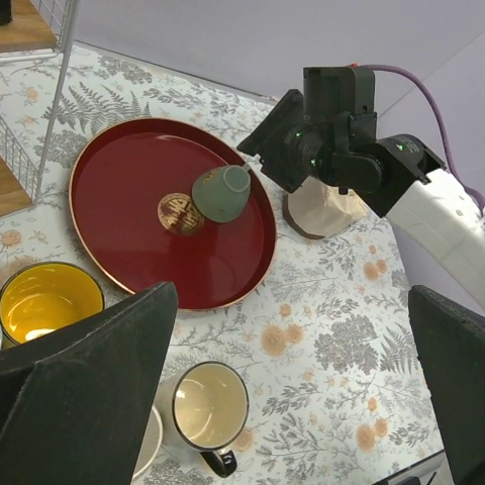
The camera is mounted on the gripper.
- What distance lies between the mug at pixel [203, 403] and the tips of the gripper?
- 37.7 centimeters.
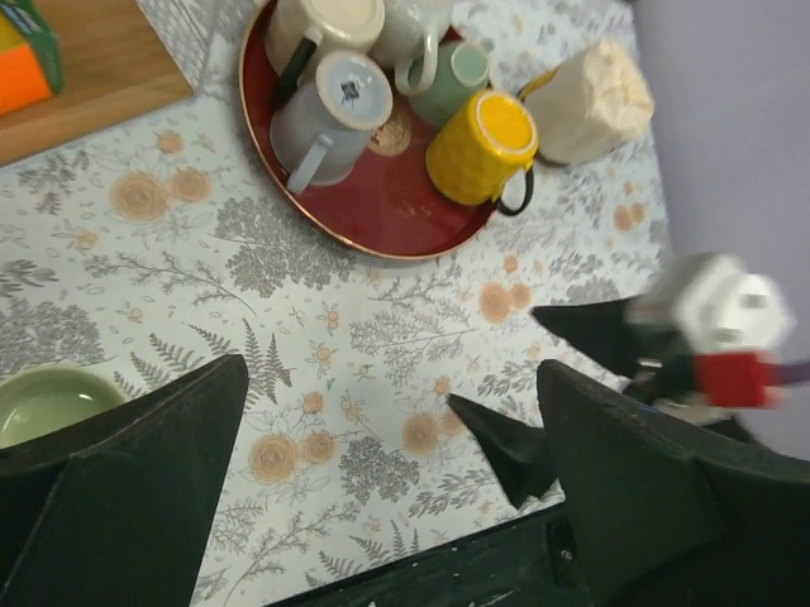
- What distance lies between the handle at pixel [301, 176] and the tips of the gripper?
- 30.4 centimeters.
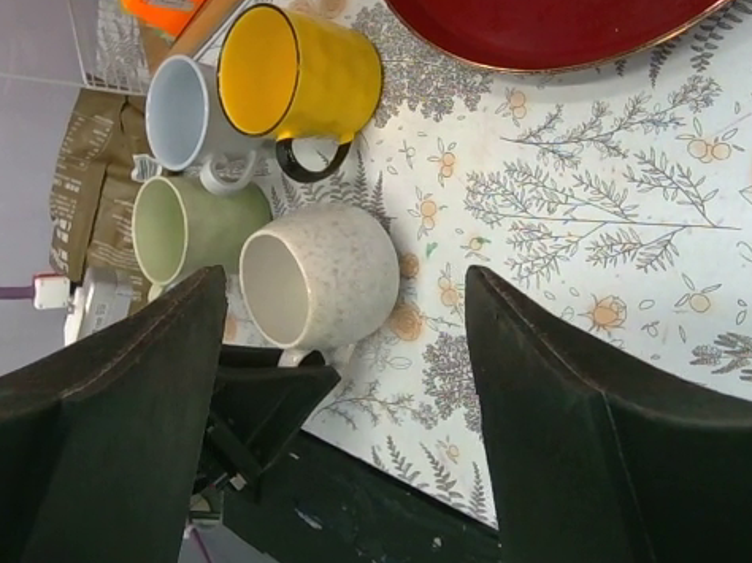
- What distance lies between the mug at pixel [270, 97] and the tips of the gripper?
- 33.4 centimeters.
